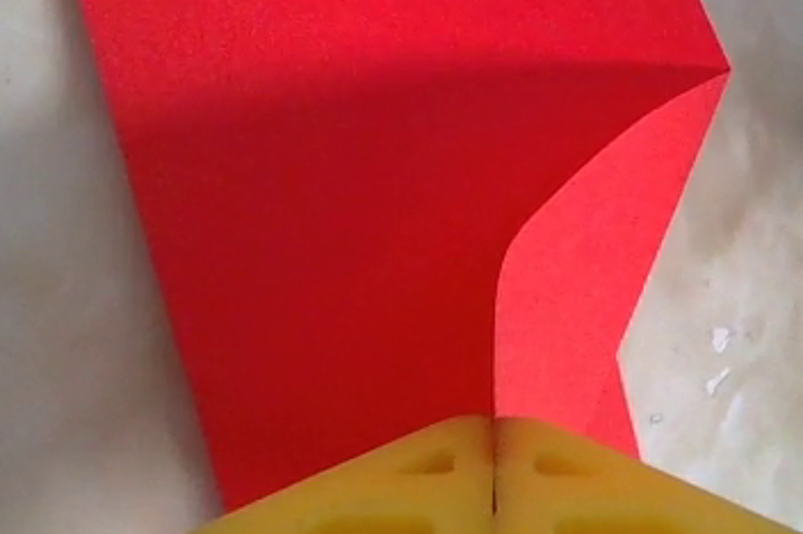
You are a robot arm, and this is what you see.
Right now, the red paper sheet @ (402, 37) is 3.2 inches from the gripper tips.
